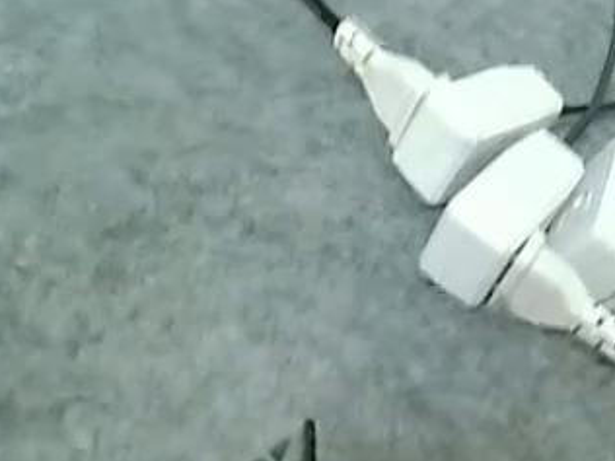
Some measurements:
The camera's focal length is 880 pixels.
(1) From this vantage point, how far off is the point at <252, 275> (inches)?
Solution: About 7.3 inches from the camera.
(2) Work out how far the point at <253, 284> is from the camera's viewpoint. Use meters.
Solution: That's 0.184 meters.
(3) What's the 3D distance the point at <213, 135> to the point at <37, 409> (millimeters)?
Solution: 71 millimeters or so.
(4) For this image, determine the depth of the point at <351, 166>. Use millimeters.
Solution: The camera is 208 millimeters from the point at <351, 166>.
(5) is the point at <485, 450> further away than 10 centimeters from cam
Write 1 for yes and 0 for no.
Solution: 1
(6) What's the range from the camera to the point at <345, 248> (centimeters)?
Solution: Around 19.5 centimeters.
